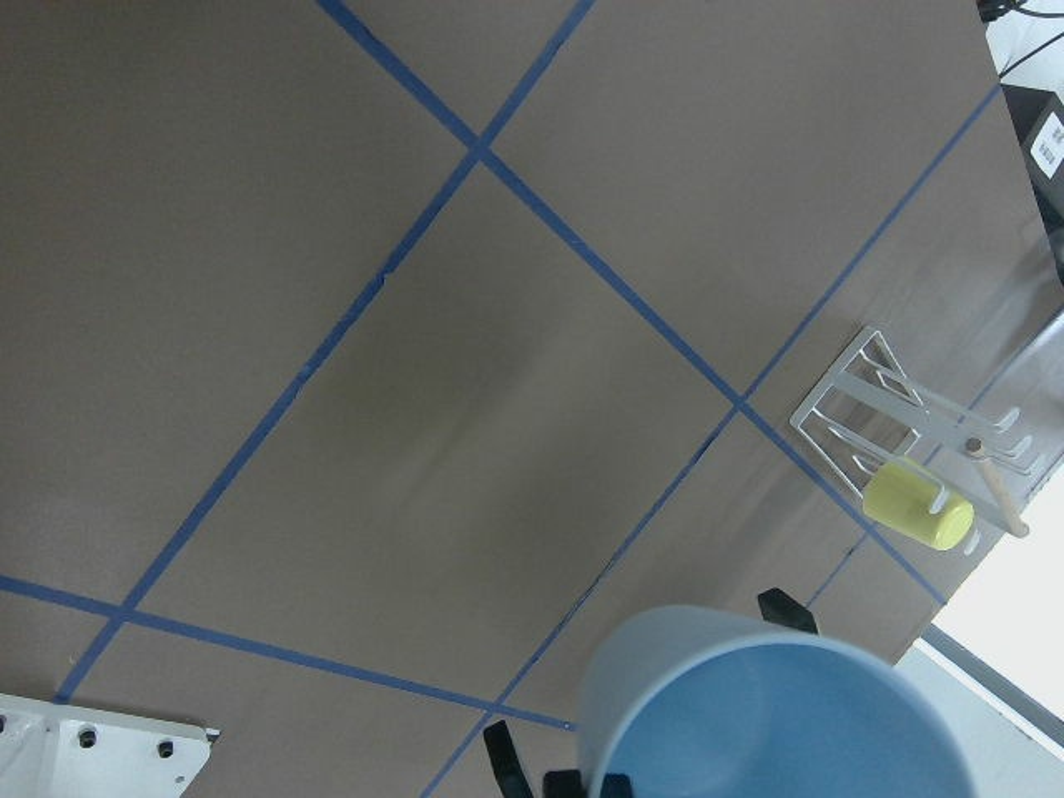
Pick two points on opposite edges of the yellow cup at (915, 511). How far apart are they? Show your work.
Actual size: about 6.1 cm
Opposite edges: (901, 532), (934, 483)
Size in pixels = sqrt((934 - 901)^2 + (532 - 483)^2) = 59 px
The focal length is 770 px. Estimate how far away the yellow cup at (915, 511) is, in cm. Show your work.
Distance = focal length * actual size / size in pixels = 770 * 6.1 / 59 = 79.6 cm
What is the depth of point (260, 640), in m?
0.595
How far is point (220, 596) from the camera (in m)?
0.557
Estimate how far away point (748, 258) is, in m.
0.678
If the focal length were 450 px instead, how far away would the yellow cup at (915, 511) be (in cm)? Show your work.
Distance = focal length * actual size / size in pixels = 450 * 6.1 / 59 = 46.5 cm
